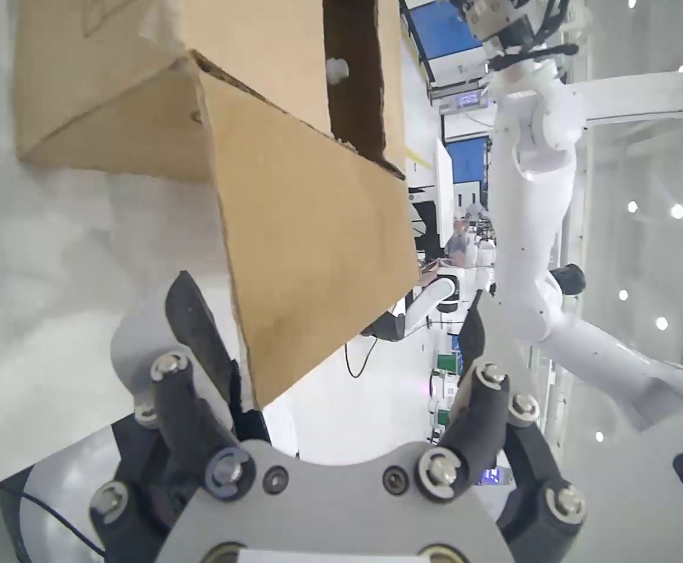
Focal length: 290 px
Point (54, 196) is at a depth of 17 centimeters.
The straight-line distance between point (54, 196) and point (112, 101) is 11 centimeters.
In this photo, of point (598, 0) and point (234, 57), the more distant one is point (598, 0).
The distance from the camera to point (630, 240) exceeds that to point (112, 101) by 510 centimeters.
Straight-line distance, point (234, 57) to point (622, 454): 849 centimeters.
Of point (418, 17) and point (622, 454), nearest the camera position is point (418, 17).
